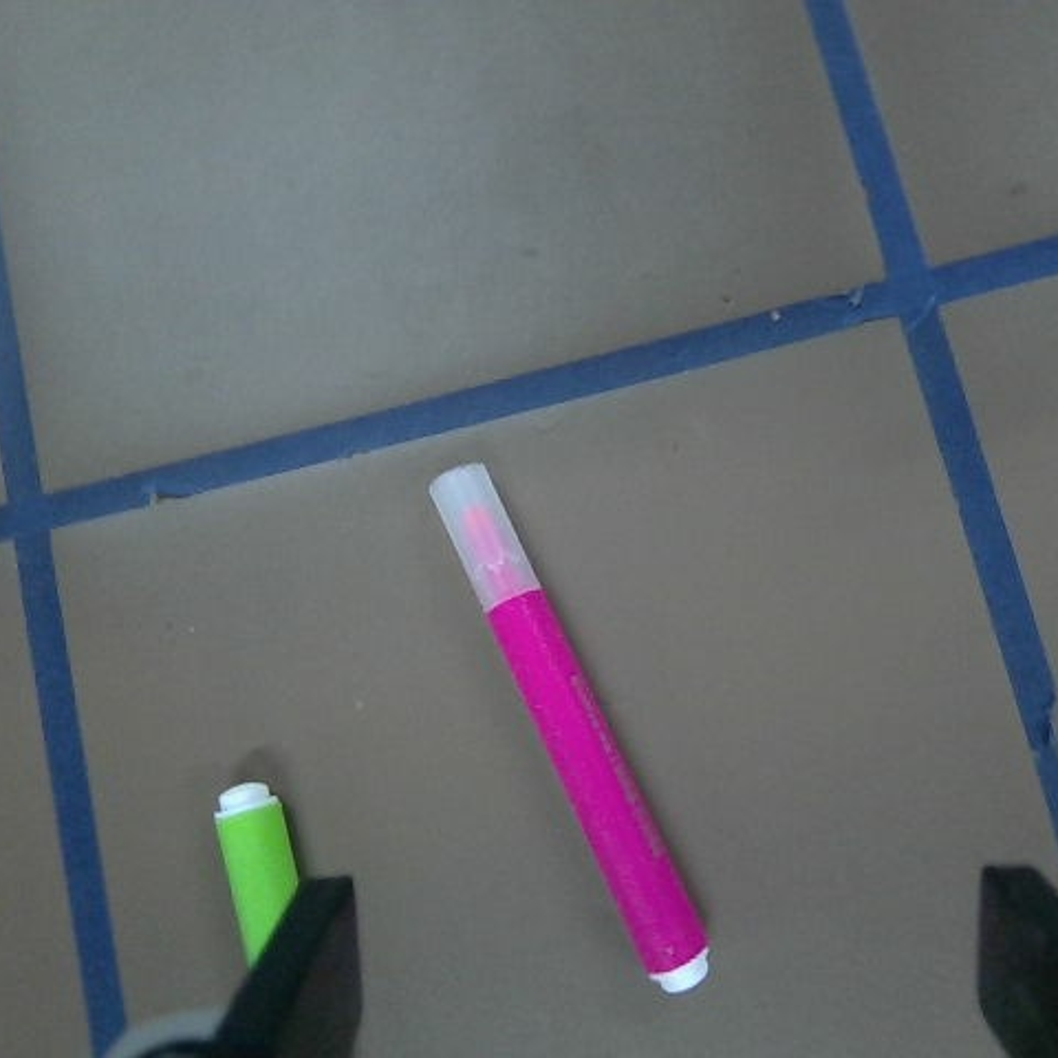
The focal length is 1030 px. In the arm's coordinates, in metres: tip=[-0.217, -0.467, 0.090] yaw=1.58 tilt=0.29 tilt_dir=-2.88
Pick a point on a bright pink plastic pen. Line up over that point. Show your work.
Bright pink plastic pen: at (629, 847)
Going straight down, the gripper lands at: (666, 832)
Offset right in the image ≈ -0.008 m
Offset up in the image ≈ -0.002 m
Image right, in the arm's axes = (cos(yaw), sin(yaw)) = (cos(1.58), sin(1.58)) = (-0.009, 1.000)
Image up, in the arm's axes = (-sin(yaw), cos(yaw)) = (-1.000, -0.009)
Move = offset right × image right + offset up × image up = -0.008 × (-0.009, 1.000) + (-0.002) × (-1.000, -0.009) = (0.002, -0.008) m
New position = tip + move = (-0.217, -0.467) + (0.002, -0.008) = (-0.215, -0.475) m
Length of the move = √(0.002² + (-0.008)²) = 0.008 m
Lined up already (within 0.02 m)? 0.008 < 0.02, so yes
